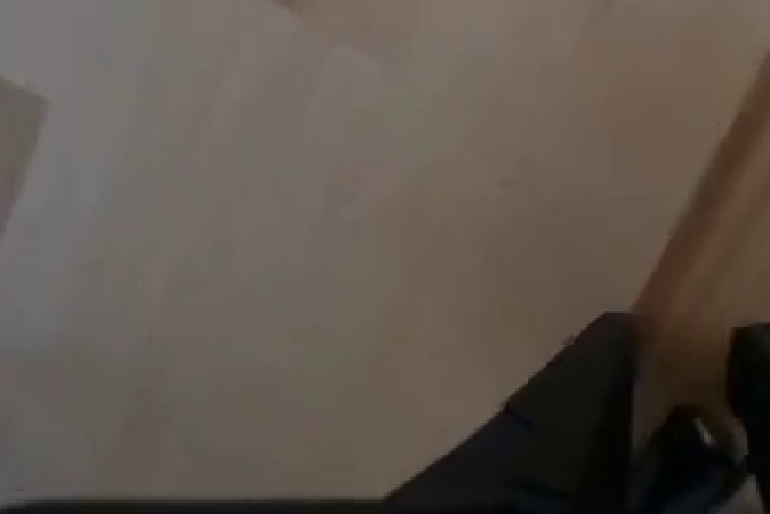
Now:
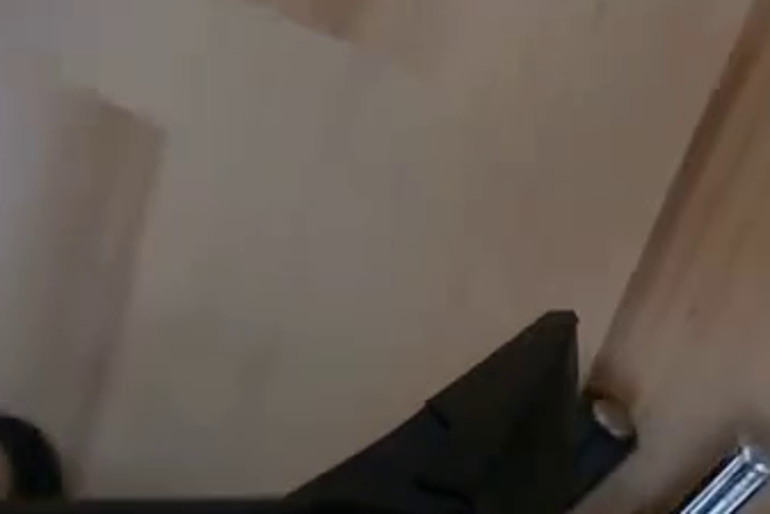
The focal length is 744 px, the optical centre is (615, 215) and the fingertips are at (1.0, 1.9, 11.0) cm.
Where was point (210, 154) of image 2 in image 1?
[104, 136]
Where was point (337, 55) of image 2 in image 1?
[279, 27]
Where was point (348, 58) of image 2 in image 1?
[293, 31]
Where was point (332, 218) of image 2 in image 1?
[255, 232]
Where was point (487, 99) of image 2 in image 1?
[467, 101]
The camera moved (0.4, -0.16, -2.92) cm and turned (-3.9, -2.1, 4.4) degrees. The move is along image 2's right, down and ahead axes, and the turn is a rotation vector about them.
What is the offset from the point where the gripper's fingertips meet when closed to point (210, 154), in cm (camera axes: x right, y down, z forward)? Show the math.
Match in image 1: (104, 136)
Lens distortion: small
With the camera's turn undone = (104, 136) rotated by (3.9, 2.1, -4.4) degrees = (133, 125)
Disparity in x = 133 − 210 = -77 px
Pixels from centre = 133 − 615 = -482 px
Depth = (focal length × move right − pixels from centre × move ahead) ÷ disparity = (744 × 0.4 − (-482) × (-2.92)) ÷ (-77) = (297.6 − 1407.44) ÷ (-77) = -1109.84 ÷ (-77) = 14.4 cm
Right of the camera = (x − centre x) × depth ÷ focal length = (210 − 615) × 14.4 ÷ 744 = -7.8 cm
Down from the camera = (y − centre y) × depth ÷ focal length = (154 − 215) × 14.4 ÷ 744 = -1.2 cm
From the fingertips = (right, down, depth) − fingertips = (-7.8, -1.2, 14.4) − (1.0, 1.9, 11.0) = (-8.8, -3.1, 3.4) cm
Is that point where the fingertips would close? no
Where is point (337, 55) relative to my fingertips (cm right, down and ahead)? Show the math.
Match in image 1: (279, 27)
Lens distortion: small
With the camera's turn undone = (279, 27) rotated by (3.9, 2.1, -4.4) degrees = (290, 1)
Disparity in y = 1 − 55 = -54 px
Pixels from centre = 1 − 215 = -214 px
Depth = (focal length × move down − pixels from centre × move ahead) ÷ disparity = (744 × (-0.16) − (-214) × (-2.92)) ÷ (-54) = (-119.04 − 624.88) ÷ (-54) = -743.92 ÷ (-54) = 13.8 cm
Right of the camera = (x − centre x) × depth ÷ focal length = (337 − 615) × 13.8 ÷ 744 = -5.2 cm
Down from the camera = (y − centre y) × depth ÷ focal length = (55 − 215) × 13.8 ÷ 744 = -3.0 cm
From the fingertips = (right, down, depth) − fingertips = (-5.2, -3.0, 13.8) − (1.0, 1.9, 11.0) = (-6.2, -4.9, 2.8) cm
Is that point where the fingertips would close? no
